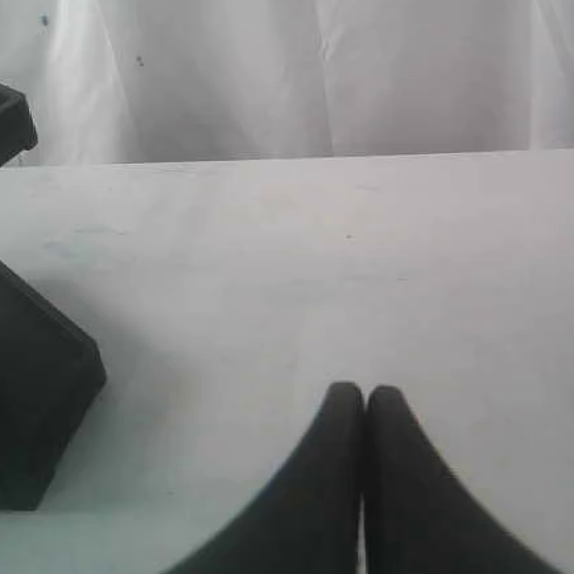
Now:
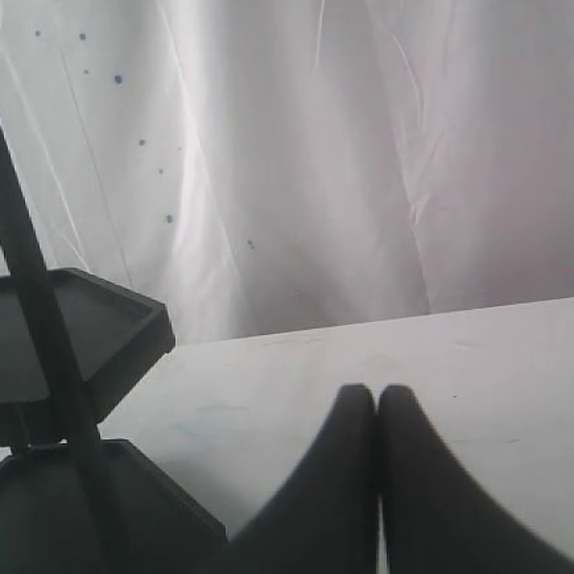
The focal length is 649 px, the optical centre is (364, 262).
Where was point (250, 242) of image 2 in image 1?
[140, 58]
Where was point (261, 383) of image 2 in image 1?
[147, 210]
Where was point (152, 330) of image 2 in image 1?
[6, 123]
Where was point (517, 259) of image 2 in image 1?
[428, 108]
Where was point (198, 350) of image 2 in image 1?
[78, 172]
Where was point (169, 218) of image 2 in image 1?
[45, 20]
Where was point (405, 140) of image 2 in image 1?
out of view
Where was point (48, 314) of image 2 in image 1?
out of view
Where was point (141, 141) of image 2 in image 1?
out of view
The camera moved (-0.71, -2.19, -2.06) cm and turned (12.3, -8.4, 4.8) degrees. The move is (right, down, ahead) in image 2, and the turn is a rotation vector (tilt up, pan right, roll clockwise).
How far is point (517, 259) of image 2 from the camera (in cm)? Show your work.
Match in image 1: (428, 108)
Lens distortion: small
Without the rotation = (428, 108) rotated by (-12.3, 8.4, -4.8) degrees = (516, 240)
Shift in y = 240 - 259 = -19 px
Pixels from centre = 240 - 262 = -22 px
Depth = (focal length * move down - pixels from centre * move ahead) / shift = (649 * (-2.19) - (-22) * (-2.06)) / (-19) = (-1421.31 - 45.32) / (-19) = -1466.63 / (-19) = 77.2 cm
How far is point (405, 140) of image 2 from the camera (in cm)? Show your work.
Match in image 1: out of view, so can't triangulate
Depth by eye ~ 77.0 cm
